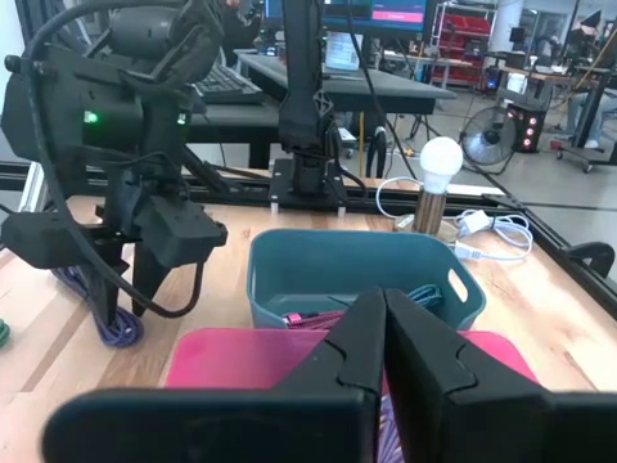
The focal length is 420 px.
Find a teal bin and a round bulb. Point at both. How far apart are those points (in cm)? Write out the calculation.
Teal bin: at (312, 265), depth ≈ 42.7 cm
Round bulb: at (441, 154), depth ≈ 55.1 cm
Gap across the image ≈ 21.0 cm
Depth gap = 55.1 − 42.7 = 12.4 cm
Straight-line distance = √(gap across the image² + depth gap²) = √(21.0² + 12.4²) = 24.4 cm
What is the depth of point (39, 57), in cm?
26.0
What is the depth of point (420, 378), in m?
0.069
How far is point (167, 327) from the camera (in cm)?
39.3
